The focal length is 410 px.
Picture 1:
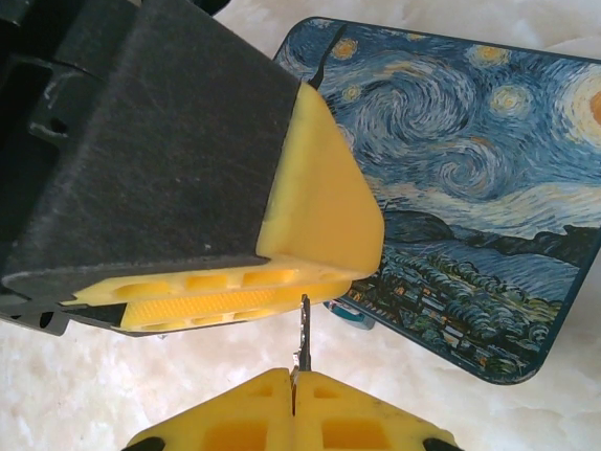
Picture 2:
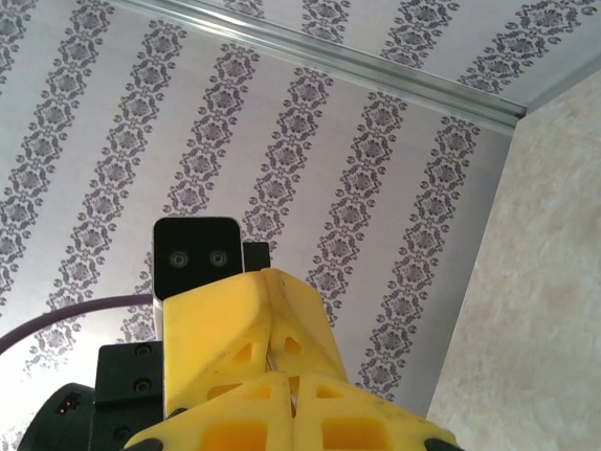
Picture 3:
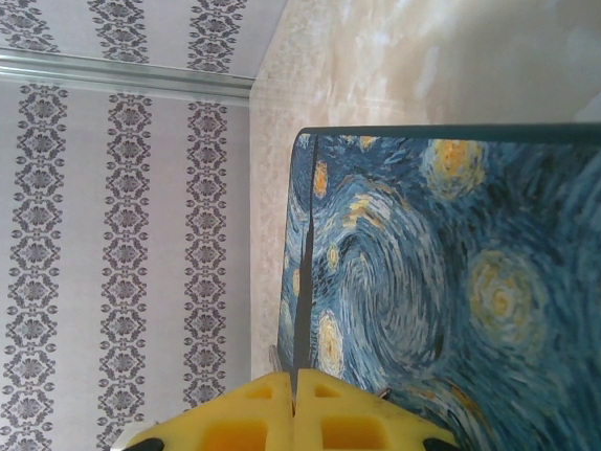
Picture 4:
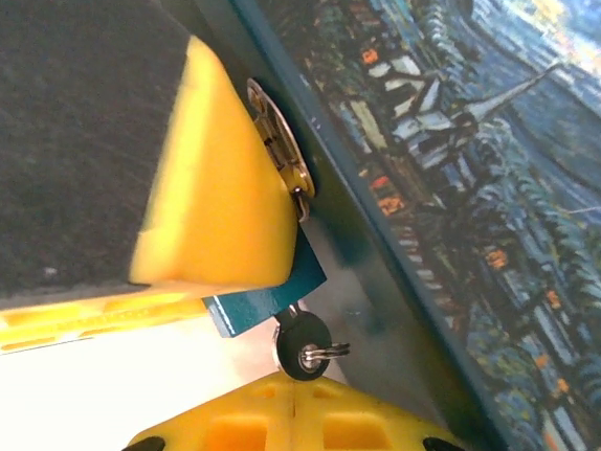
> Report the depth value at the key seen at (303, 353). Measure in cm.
~8.1 centimeters
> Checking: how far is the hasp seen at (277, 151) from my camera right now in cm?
~7.2 centimeters
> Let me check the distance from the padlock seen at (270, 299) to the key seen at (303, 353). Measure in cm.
~1.4 centimeters
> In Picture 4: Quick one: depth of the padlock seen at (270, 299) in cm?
~7.7 centimeters
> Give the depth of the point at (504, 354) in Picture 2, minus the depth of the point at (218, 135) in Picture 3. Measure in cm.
-28.7 centimeters
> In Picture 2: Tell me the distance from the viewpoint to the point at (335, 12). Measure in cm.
~61.4 centimeters
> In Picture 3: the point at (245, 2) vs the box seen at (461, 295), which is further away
The point at (245, 2)
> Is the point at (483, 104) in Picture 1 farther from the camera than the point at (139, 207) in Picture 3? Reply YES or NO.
NO
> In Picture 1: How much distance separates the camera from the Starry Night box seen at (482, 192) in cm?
~16.2 centimeters
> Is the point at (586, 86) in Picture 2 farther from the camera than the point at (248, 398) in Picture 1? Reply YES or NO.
YES
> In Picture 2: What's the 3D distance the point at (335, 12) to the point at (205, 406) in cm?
~64.7 centimeters
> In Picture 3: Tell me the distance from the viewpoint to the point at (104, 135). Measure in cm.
~70.0 centimeters
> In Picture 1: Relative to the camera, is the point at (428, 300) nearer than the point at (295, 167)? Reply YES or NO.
NO
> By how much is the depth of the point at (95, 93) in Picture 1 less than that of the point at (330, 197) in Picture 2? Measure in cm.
63.8 centimeters
